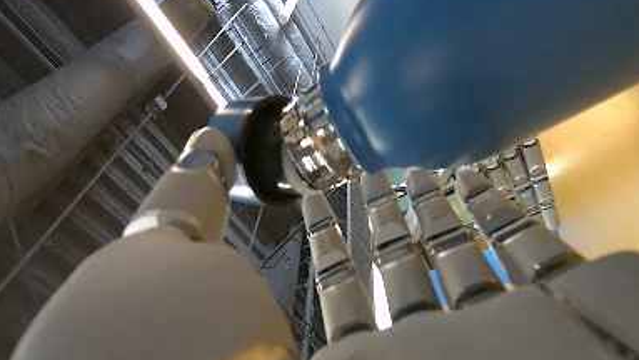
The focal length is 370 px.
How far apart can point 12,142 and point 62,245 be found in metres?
1.23

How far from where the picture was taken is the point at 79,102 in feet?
7.36

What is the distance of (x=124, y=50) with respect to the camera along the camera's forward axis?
9.140 ft

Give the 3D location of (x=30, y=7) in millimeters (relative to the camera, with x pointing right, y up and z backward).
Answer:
(-2208, 1198, -2929)

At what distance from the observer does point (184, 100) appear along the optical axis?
14.478 ft

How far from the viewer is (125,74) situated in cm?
271.3

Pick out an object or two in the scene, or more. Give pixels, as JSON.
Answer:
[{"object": "dark cap", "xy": [266, 149]}]

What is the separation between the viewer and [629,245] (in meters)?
0.61

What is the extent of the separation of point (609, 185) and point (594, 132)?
86 mm

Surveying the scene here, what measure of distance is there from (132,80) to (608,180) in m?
2.94

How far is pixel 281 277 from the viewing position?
15.527 feet

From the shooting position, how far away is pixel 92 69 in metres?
2.46

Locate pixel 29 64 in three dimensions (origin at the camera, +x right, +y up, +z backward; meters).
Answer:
(-2.219, 0.801, -2.890)

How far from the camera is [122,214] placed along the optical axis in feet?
11.12
